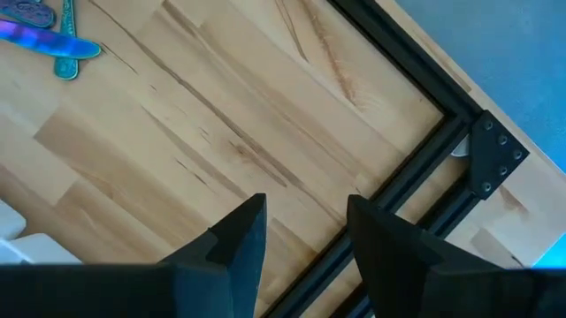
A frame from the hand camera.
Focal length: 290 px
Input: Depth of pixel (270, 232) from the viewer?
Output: 28 centimeters.
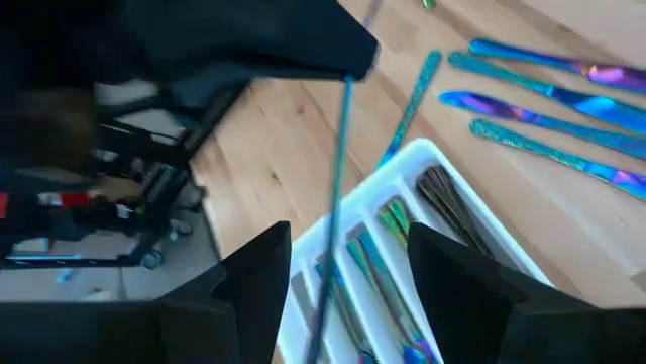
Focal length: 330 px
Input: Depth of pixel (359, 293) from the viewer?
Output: 40 centimeters.
